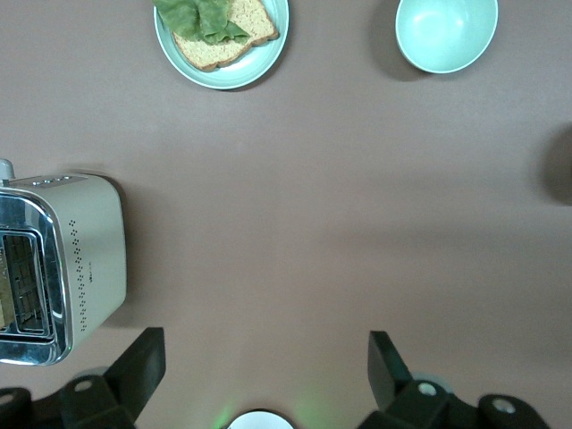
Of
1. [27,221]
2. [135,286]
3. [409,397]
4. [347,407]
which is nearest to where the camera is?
[409,397]

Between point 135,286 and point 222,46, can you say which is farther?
point 135,286

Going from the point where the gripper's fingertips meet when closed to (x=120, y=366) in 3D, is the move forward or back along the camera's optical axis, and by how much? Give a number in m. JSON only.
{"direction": "back", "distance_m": 0.047}

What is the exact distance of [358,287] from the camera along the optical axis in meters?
0.621

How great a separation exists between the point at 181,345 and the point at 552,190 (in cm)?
71.2

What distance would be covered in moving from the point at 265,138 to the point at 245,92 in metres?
0.078

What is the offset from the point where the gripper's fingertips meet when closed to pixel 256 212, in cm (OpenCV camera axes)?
(-4.4, -7.3, 43.3)

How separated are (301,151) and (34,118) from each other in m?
0.450

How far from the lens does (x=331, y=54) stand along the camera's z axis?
53.2 cm

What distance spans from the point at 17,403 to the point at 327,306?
1.859ft

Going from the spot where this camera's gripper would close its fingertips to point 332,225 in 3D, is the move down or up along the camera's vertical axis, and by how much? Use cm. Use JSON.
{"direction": "up", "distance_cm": 5.0}

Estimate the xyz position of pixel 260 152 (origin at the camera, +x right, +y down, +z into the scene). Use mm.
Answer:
(-47, -109, 572)

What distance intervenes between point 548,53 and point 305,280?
1.707 ft

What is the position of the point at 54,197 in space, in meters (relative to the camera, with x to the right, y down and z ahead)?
(-0.303, -0.026, 0.445)

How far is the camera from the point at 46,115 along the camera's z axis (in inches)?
22.54

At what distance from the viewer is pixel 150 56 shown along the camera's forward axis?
544mm

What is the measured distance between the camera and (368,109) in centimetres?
54.8

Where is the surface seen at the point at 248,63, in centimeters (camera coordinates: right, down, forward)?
(-6.3, -23.9, 53.4)

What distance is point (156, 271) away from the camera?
0.632 m

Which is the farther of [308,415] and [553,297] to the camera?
[308,415]

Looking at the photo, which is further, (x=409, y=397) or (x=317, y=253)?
(x=317, y=253)

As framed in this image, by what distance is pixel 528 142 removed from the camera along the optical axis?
549mm

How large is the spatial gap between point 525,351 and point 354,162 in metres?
0.478

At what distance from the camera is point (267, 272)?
62.2 cm

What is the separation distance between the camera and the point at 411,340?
0.641m

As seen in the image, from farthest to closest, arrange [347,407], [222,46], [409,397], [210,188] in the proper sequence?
[347,407]
[210,188]
[222,46]
[409,397]

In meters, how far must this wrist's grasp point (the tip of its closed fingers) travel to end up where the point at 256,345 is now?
0.529
